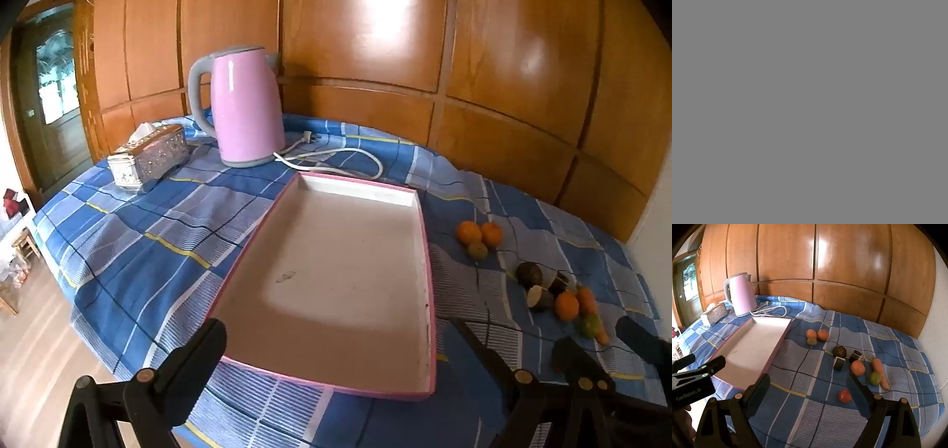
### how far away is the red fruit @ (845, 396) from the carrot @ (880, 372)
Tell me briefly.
~129 millimeters

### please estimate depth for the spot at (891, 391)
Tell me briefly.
Around 188 millimeters.

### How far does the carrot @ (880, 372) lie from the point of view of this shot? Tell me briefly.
Roughly 227 millimeters.

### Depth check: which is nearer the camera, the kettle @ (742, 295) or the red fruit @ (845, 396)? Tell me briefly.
The red fruit, I think.

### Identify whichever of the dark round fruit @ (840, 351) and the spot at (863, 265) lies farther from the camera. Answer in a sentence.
The spot at (863, 265) is further away.

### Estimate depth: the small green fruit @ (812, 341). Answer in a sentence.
It's about 324 millimeters away.

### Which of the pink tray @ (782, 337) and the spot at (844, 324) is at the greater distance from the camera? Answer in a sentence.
I'd go with the spot at (844, 324).

